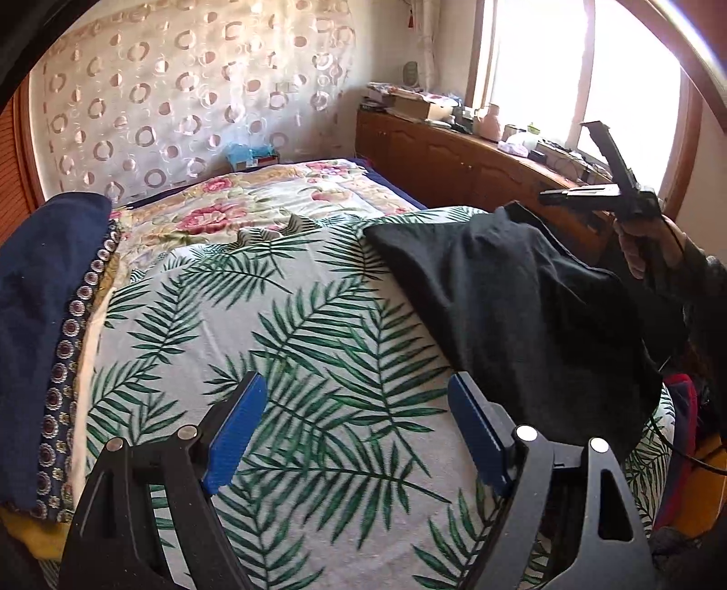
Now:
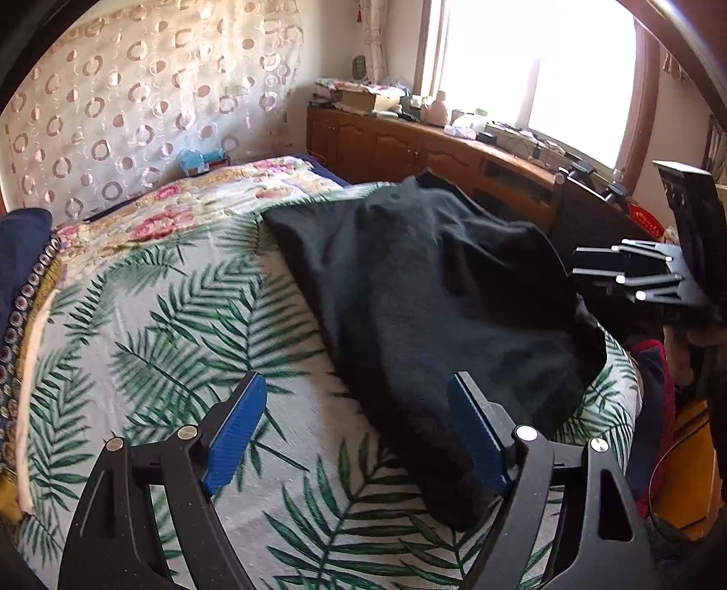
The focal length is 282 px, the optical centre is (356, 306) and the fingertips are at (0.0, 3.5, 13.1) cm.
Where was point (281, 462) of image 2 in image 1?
[427, 497]
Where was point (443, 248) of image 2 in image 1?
[544, 289]
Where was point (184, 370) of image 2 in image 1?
[310, 405]
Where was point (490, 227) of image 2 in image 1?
[577, 269]
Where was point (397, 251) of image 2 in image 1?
[515, 291]
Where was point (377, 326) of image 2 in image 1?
[509, 367]
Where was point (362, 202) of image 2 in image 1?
[464, 230]
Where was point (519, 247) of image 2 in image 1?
[602, 292]
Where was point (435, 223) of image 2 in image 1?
[535, 263]
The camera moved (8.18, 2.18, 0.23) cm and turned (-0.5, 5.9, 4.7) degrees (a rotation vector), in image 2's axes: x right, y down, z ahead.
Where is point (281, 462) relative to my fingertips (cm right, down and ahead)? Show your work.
Match in image 1: (427, 497)
Lens distortion: too large to triangulate
Depth ≈ 14.1 cm
Right of the camera ≈ -4.3 cm
Down from the camera ≈ 9.0 cm
Offset = (right, down, depth) - fingertips = (-4.3, 9.0, 14.1) - (0.0, 3.5, 13.1) = (-4.3, 5.5, 1.0) cm
Would the fingertips close on that exact spot? no
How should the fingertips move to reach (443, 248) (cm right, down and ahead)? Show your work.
Match in image 1: (544, 289)
Lens distortion: too large to triangulate
Depth ≈ 25.6 cm
Right of the camera ≈ 8.3 cm
Down from the camera ≈ -5.5 cm
Offset = (right, down, depth) - fingertips = (8.3, -5.5, 25.6) - (0.0, 3.5, 13.1) = (8.3, -9.0, 12.5) cm
Would the fingertips close on that exact spot? no
